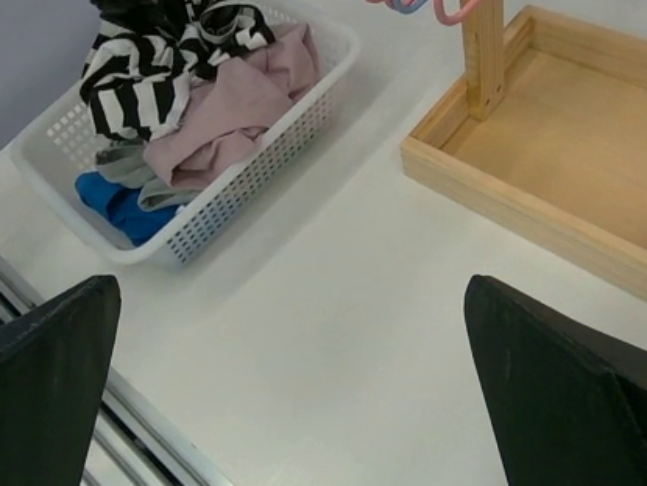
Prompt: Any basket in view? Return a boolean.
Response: true

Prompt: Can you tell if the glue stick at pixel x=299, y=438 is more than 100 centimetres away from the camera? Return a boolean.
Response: no glue stick in view

